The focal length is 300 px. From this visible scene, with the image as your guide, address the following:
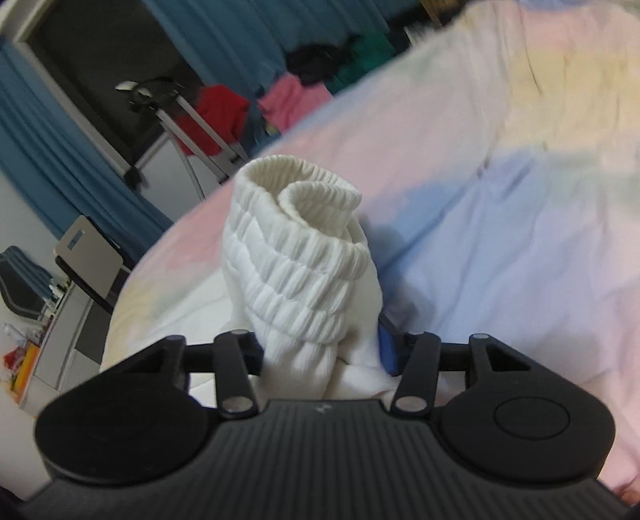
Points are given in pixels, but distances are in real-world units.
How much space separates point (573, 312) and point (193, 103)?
1.452 metres

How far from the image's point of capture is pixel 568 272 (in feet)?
0.523

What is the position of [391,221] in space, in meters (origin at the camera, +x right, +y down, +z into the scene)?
(0.064, -0.031, 0.284)

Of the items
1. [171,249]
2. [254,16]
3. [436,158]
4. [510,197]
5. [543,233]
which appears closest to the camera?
[543,233]

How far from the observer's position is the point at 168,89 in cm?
101.1

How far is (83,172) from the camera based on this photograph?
1.388m

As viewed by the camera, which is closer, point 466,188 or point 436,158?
point 466,188

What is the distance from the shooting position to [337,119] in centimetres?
49.7

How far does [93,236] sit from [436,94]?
5.289ft

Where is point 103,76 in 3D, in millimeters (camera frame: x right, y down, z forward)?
(-1399, -1112, 1231)

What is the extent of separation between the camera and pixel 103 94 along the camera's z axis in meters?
1.304

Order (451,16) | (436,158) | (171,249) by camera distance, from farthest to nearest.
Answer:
(451,16)
(171,249)
(436,158)

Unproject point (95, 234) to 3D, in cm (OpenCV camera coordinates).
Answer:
(-121.2, -10.2, 123.5)

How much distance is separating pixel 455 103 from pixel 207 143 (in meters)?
1.208

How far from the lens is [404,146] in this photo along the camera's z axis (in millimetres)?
348

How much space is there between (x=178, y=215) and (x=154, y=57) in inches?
41.61

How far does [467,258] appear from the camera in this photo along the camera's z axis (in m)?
0.212

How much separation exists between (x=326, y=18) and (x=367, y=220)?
1.487 meters

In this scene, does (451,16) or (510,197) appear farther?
(451,16)

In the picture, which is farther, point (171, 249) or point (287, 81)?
point (287, 81)

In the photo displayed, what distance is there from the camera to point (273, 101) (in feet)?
4.060

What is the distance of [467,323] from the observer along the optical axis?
0.185m

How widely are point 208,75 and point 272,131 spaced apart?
1.626 feet
